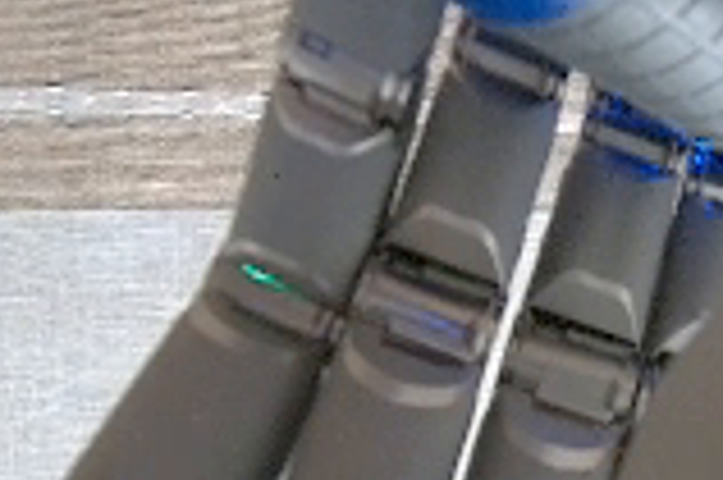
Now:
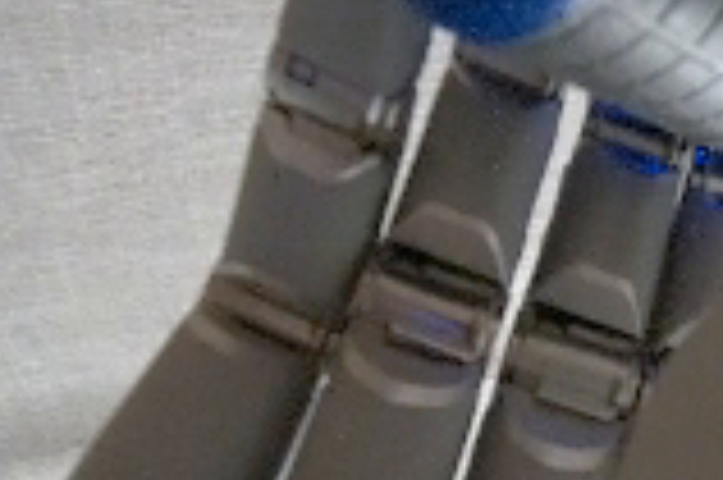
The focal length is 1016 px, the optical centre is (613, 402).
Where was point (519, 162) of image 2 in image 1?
moved
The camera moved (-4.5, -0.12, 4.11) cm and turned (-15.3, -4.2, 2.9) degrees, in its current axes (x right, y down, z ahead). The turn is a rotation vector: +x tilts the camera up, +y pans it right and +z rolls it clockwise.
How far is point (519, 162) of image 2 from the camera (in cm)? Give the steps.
Same point in image 1: it moved, so can't triangulate
Depth by eye ≈ 11.6 cm
